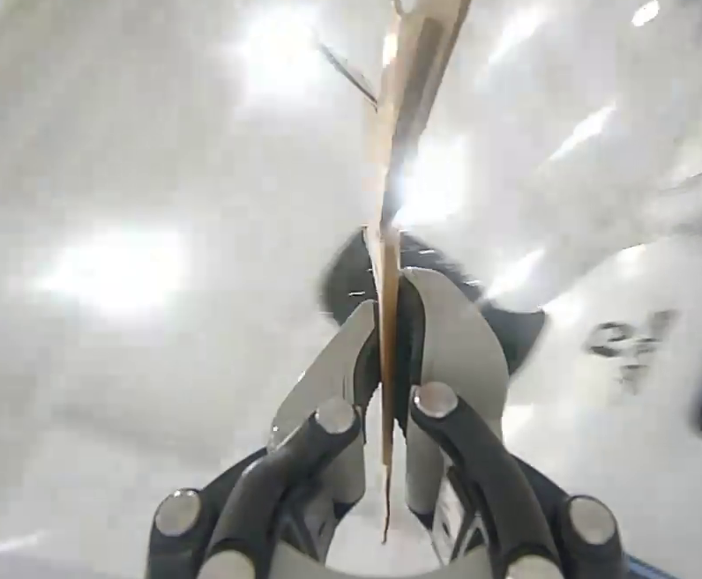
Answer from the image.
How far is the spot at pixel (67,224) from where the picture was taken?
It's about 3.48 m away.

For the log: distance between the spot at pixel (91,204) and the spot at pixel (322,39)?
They're about 2.29 m apart.

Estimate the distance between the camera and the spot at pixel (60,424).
3.88 m.

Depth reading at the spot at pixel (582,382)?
Somewhere near 0.32 m.

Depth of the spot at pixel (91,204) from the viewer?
About 3.47 m from the camera.

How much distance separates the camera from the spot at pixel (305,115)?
Looks like 3.41 m.

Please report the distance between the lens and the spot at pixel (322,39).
The camera is 3.33 m from the spot at pixel (322,39).

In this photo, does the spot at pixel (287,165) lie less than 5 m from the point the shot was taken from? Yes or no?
Yes.

